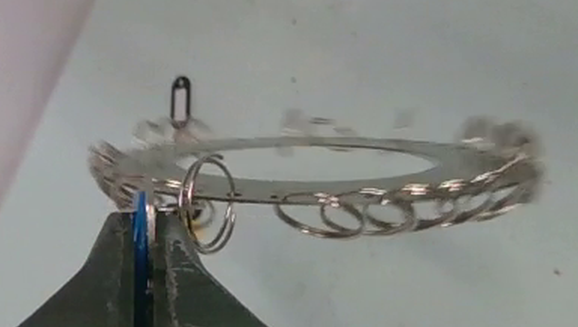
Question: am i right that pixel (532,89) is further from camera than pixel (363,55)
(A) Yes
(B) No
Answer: B

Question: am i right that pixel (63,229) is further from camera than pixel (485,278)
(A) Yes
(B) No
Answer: A

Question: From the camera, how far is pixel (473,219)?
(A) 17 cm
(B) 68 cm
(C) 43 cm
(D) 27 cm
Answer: C

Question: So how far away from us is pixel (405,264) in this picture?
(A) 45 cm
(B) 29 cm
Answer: A

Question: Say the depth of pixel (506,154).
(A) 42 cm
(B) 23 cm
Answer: A

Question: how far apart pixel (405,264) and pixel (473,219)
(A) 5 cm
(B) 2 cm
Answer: A

